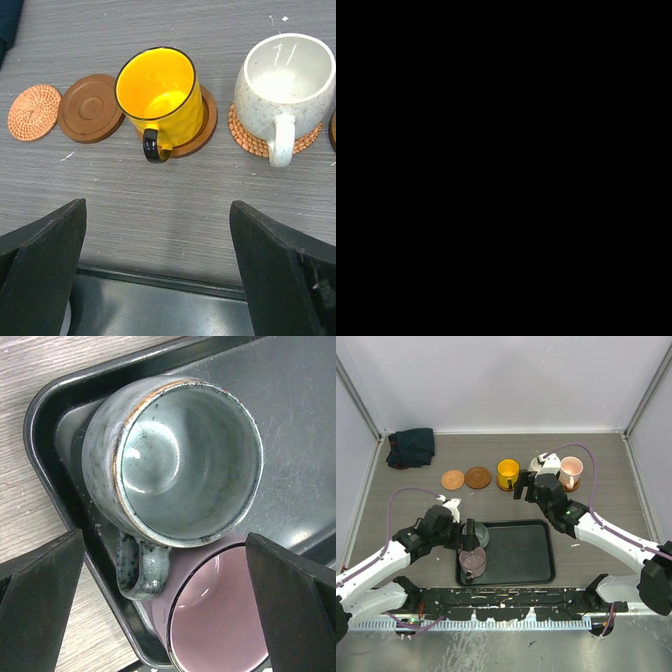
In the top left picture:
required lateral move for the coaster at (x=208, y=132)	right
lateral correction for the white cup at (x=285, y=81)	right
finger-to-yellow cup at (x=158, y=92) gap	23.9cm
